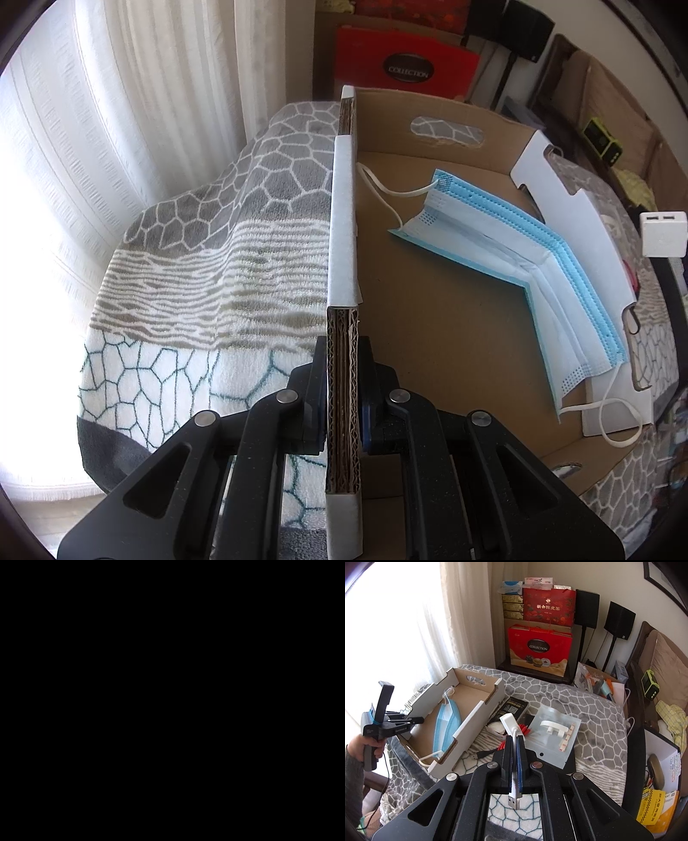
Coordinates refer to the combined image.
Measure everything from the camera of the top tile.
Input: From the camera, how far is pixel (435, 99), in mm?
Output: About 163 mm
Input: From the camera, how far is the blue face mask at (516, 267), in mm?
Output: About 142 mm
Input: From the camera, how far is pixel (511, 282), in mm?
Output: About 143 mm
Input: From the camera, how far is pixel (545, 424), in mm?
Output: About 109 mm
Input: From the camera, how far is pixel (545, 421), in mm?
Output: About 110 mm
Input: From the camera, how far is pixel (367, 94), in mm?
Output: About 163 mm
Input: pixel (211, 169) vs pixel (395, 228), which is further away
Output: Pixel (211, 169)
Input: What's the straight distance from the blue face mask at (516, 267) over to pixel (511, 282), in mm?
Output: About 10 mm
